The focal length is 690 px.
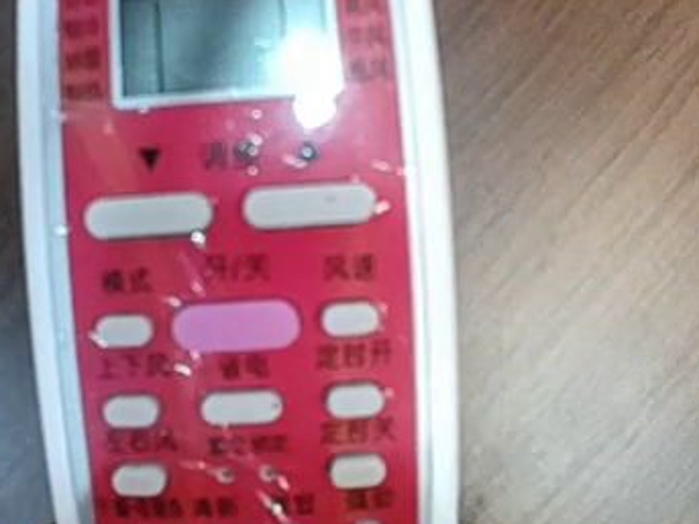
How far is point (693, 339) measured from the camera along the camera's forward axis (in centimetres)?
10.8

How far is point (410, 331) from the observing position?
3.20 inches

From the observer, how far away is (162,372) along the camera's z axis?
78 millimetres

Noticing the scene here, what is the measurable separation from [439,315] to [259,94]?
3.4 centimetres

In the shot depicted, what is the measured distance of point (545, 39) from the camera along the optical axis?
101mm

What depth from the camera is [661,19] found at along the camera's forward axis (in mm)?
103

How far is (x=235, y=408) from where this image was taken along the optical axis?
7.9 cm

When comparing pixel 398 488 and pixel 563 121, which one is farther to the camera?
pixel 563 121

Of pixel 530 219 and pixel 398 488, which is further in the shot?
pixel 530 219

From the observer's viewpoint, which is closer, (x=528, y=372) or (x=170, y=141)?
(x=170, y=141)

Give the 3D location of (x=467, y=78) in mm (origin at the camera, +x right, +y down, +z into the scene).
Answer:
(18, -27, 99)

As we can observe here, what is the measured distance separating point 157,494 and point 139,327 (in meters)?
0.021

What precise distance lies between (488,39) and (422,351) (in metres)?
0.049

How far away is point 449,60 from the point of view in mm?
99

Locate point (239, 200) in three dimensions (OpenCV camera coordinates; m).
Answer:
(-0.013, -0.007, 0.078)

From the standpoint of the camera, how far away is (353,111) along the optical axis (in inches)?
3.13

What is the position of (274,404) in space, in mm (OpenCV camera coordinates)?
(-9, 17, 79)

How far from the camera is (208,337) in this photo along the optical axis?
7.8 cm

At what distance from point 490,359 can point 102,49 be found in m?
0.070
